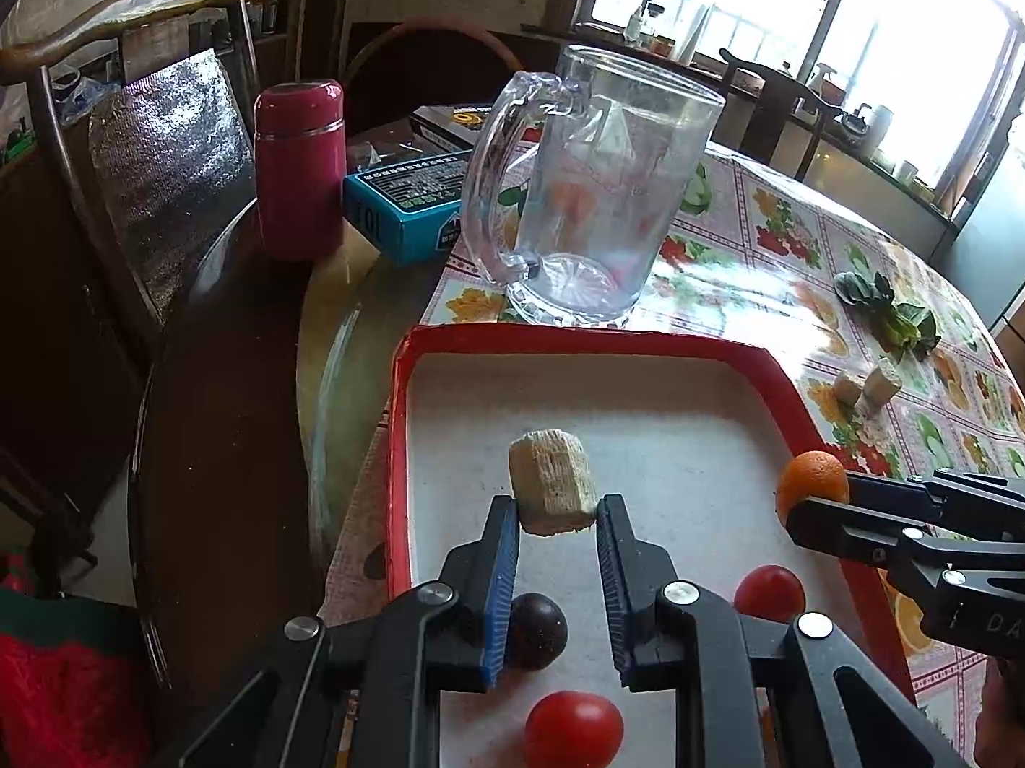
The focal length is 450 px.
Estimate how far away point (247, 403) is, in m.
0.205
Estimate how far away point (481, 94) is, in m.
1.295
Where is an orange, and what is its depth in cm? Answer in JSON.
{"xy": [812, 473], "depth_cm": 14.5}
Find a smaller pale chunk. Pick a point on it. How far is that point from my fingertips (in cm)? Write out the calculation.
Where the fingertips would meet: at (554, 509), depth ≈ 13.1 cm
Smaller pale chunk: at (551, 479), depth ≈ 12.0 cm
Forward = object depth - fingertip depth = 12.0 - 13.1 = -1.1 cm
Right of the fingertips ≈ -0.1 cm
Down from the fingertips ≈ -1.1 cm
Distance = √(forward² + right² + down²) = √((-1.1)² + (-0.1)² + (-1.1)²) = 1.6 cm
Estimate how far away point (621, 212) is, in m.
0.201
